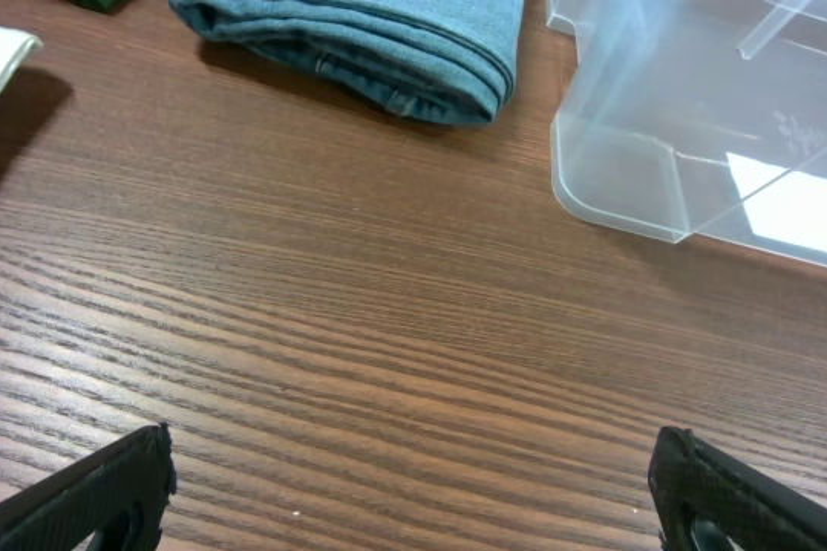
Input: my fingertips and the container at (728, 129): how far apart? Use m.
Output: About 0.189 m
